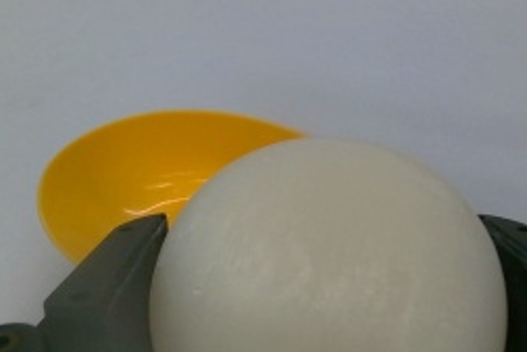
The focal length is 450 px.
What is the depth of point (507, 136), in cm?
21.8
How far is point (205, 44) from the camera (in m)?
0.273
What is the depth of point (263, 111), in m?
0.242
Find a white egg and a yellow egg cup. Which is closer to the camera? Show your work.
White egg: pixel (328, 313), depth ≈ 7.0 cm
Yellow egg cup: pixel (126, 176), depth ≈ 18.1 cm
Compare the depths: 7.0 < 18.1
Closer: white egg
